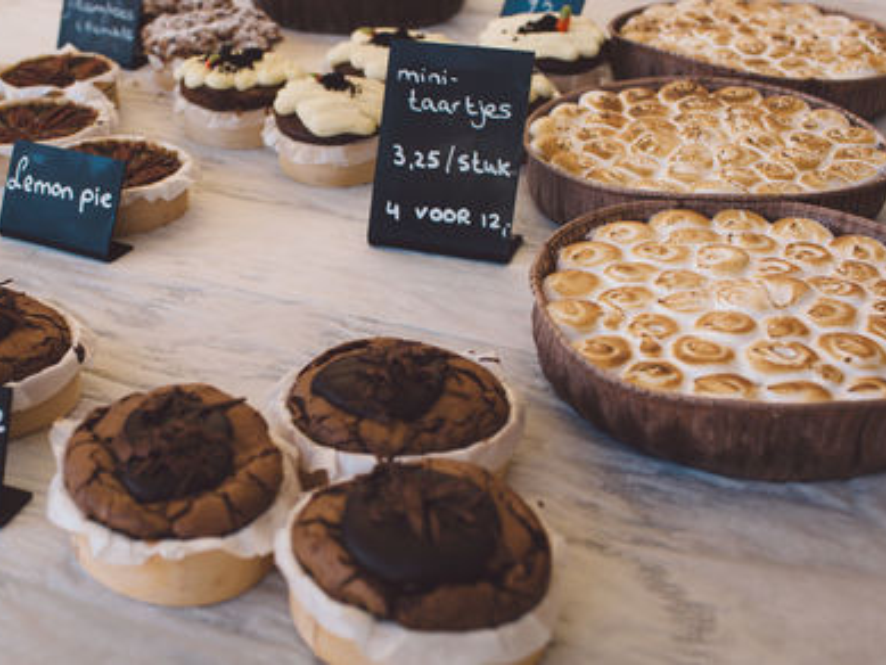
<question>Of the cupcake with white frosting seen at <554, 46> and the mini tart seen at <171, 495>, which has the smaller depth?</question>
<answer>the mini tart</answer>
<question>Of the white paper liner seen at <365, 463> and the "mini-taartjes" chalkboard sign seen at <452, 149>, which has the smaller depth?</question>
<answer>the white paper liner</answer>
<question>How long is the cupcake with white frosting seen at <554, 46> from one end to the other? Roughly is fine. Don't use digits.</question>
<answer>seventy-nine millimetres</answer>
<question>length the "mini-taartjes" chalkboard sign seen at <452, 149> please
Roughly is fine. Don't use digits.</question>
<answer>one hundred four millimetres</answer>
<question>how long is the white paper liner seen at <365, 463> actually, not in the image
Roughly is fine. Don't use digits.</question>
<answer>ninety-seven millimetres</answer>
